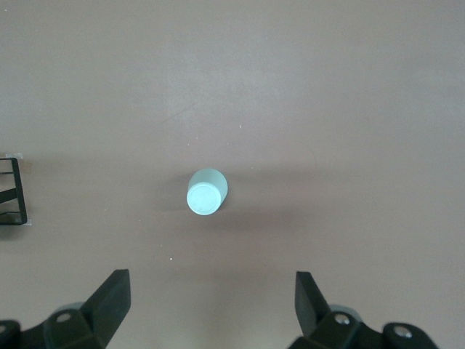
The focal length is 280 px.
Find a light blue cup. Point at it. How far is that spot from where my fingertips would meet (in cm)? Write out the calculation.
Where the fingertips would meet: pixel (215, 278), depth: about 16.4 cm
Light blue cup: pixel (207, 192), depth: about 45.7 cm
Forward = object depth - fingertip depth = 45.7 - 16.4 = 29.3 cm
Right of the fingertips: about -3.3 cm
Down from the fingertips: about -3.3 cm
Total distance = sqrt(forward^2 + right^2 + down^2) = sqrt(29.3^2 + (-3.3)^2 + (-3.3)^2) = 29.7 cm
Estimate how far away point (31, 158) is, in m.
0.53
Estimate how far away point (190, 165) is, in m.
0.54
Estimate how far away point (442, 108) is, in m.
0.52
